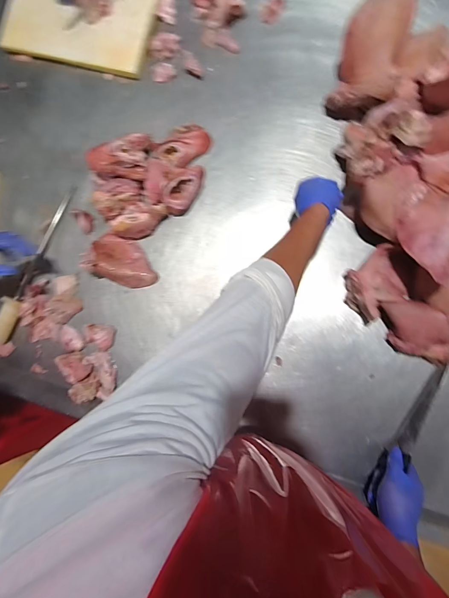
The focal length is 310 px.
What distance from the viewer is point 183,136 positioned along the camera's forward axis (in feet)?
2.237

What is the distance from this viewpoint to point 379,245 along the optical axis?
25.01 inches

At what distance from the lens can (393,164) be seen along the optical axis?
571 mm

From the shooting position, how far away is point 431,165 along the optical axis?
0.543 meters

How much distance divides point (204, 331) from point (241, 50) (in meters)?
0.714

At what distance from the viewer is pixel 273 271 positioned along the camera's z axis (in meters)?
0.393

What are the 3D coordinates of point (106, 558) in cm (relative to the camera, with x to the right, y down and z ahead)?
(-5.7, 12.6, 15.1)

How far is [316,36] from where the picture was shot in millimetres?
707

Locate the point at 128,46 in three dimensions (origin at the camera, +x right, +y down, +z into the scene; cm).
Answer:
(-22.6, -59.3, 73.2)

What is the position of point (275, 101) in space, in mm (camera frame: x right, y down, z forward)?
(115, -447, 707)

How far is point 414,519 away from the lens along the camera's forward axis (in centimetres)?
50.6

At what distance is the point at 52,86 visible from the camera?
2.520 feet

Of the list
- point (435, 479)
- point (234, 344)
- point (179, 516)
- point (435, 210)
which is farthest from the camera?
point (435, 479)

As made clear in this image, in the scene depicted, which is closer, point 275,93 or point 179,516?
point 179,516

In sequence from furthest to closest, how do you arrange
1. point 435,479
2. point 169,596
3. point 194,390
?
point 435,479 → point 194,390 → point 169,596

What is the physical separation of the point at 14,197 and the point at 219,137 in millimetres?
518

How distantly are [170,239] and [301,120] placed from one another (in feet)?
1.304

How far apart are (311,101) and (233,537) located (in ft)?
2.617

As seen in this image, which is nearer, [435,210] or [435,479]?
[435,210]

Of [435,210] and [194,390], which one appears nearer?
[194,390]

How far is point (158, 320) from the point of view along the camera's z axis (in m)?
0.701

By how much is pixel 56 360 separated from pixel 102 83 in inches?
25.99

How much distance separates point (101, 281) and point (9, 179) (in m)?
0.354
